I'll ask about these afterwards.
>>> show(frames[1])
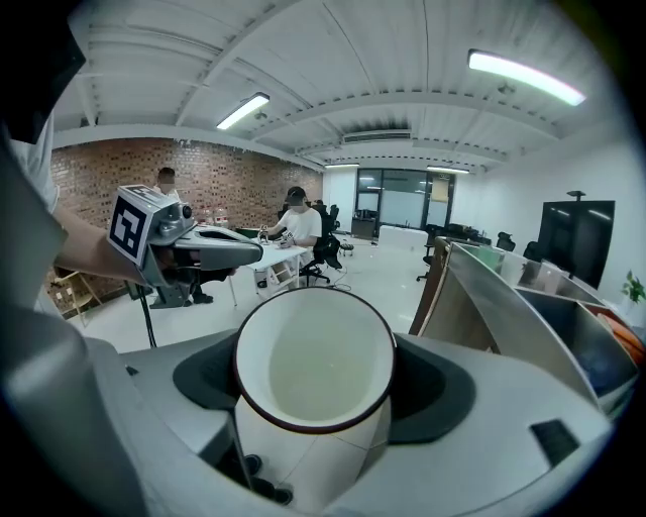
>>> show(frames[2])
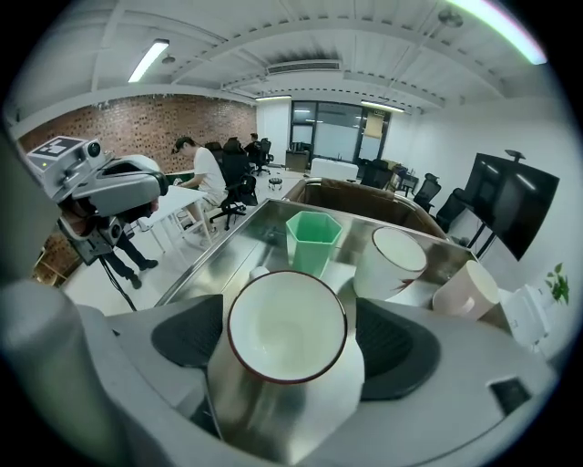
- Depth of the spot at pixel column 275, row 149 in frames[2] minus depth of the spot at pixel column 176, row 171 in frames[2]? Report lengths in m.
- 2.28 meters.
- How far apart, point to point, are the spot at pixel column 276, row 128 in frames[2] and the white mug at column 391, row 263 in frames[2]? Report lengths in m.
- 5.84 meters.
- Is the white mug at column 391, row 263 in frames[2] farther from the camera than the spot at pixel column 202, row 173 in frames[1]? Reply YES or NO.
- NO.
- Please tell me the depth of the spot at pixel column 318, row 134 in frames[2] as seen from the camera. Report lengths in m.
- 4.24 meters.
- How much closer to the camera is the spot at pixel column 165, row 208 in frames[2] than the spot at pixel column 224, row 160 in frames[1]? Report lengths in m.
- 1.68 meters.
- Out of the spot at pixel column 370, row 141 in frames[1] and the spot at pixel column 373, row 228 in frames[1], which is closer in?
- The spot at pixel column 370, row 141 in frames[1].
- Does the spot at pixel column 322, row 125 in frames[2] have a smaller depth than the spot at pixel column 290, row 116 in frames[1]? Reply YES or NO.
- NO.
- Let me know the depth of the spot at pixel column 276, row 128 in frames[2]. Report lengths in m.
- 4.46 meters.
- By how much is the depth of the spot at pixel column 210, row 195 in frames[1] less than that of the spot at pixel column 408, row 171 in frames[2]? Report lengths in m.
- 0.54 meters.
